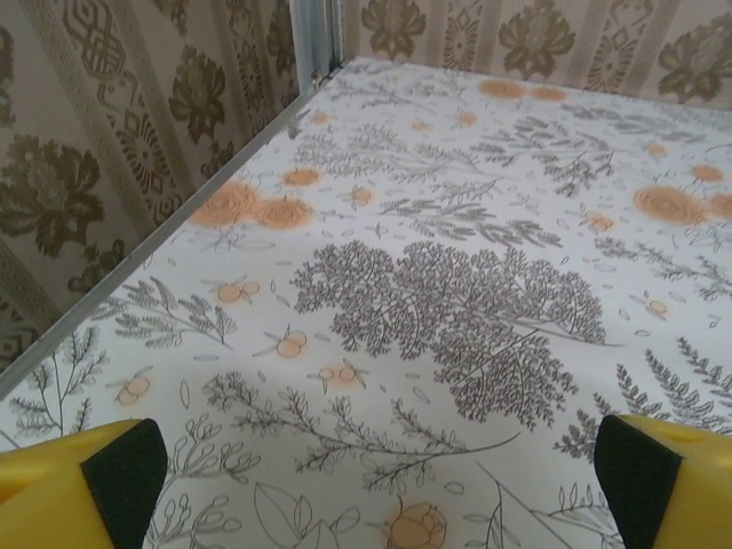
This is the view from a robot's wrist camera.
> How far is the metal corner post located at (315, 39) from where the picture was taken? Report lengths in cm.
The depth is 45.2 centimeters.
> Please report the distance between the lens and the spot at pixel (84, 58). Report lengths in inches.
9.9 inches from the camera.
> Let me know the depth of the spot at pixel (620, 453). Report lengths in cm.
Estimated at 8.4 centimeters.
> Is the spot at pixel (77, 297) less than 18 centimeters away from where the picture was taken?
No
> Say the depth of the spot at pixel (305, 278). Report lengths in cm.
Estimated at 23.6 centimeters.
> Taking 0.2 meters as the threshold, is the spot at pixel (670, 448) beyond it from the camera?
No
